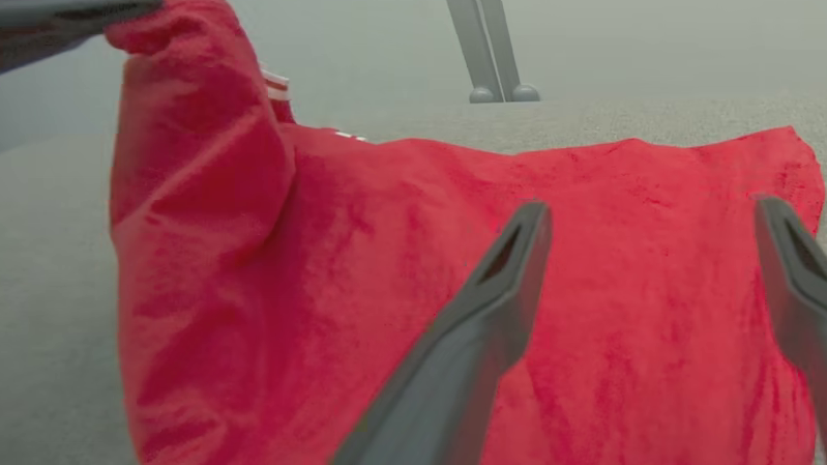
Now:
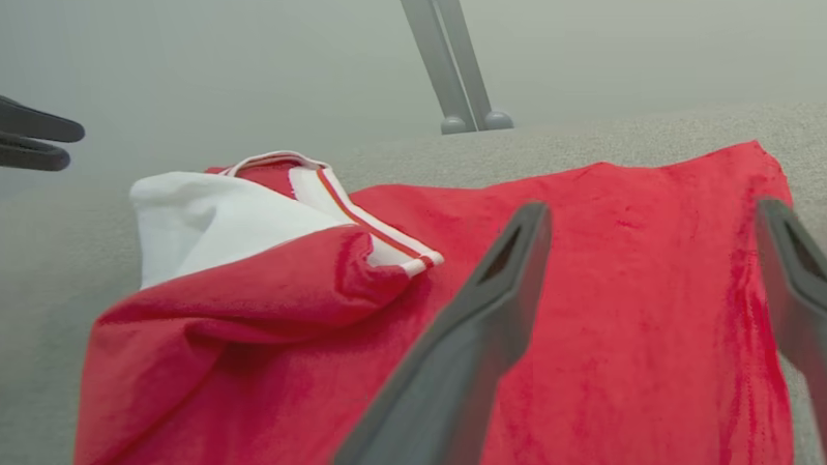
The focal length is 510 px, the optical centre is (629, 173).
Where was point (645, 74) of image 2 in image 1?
[676, 55]
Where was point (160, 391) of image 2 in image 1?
[198, 330]
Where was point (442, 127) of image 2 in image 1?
[470, 97]
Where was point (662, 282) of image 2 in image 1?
[690, 260]
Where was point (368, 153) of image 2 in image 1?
[400, 117]
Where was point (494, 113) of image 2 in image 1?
[522, 86]
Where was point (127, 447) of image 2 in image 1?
[163, 382]
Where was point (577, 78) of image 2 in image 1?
[607, 56]
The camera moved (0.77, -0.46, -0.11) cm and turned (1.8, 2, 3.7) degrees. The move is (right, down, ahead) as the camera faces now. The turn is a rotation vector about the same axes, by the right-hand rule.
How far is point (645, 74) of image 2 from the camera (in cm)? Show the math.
In image 1: (676, 55)
Lens distortion: small
With the camera's turn undone = (676, 55) rotated by (-1.8, -2, -3.7) degrees = (651, 70)
Disparity in x = 651 - 645 = 6 px, too small to triangulate
Depth ≈ 75.9 cm
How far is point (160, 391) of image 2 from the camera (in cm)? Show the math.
In image 1: (198, 330)
Lens distortion: too large to triangulate
Depth ≈ 18.2 cm
